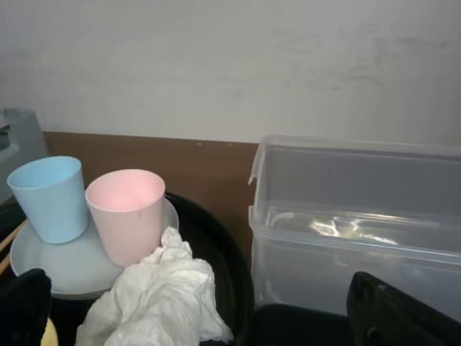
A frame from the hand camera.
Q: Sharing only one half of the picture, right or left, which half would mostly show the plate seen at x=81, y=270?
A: left
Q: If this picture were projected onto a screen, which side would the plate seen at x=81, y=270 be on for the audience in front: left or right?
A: left
